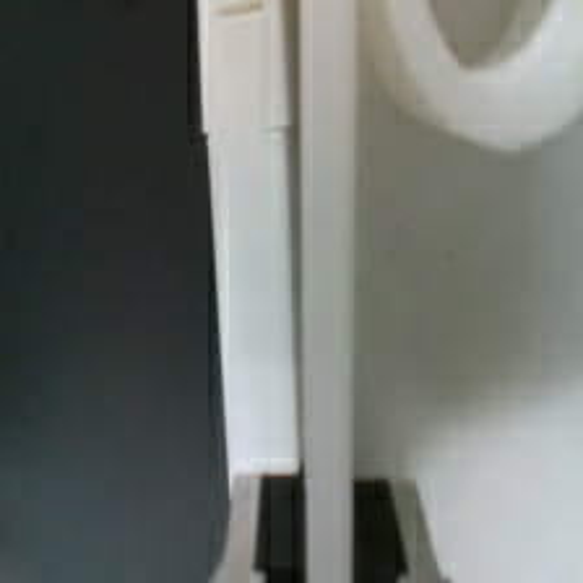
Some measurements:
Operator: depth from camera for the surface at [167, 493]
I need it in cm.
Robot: 15.8 centimeters
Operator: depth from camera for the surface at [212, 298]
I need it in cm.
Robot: 14.1 centimeters
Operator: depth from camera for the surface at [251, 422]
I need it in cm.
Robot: 11.2 centimeters
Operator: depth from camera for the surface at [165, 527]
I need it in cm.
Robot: 16.1 centimeters
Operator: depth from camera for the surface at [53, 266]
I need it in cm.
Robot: 15.7 centimeters
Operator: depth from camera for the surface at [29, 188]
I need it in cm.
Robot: 15.4 centimeters
